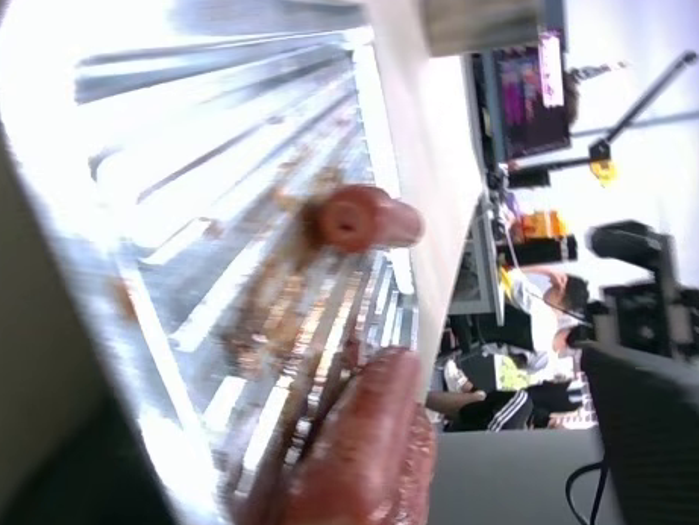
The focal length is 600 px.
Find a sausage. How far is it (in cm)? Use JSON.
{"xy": [341, 489], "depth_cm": 9.4}
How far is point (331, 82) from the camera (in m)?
0.191
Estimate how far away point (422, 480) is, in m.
0.135
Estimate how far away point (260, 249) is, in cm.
12.3
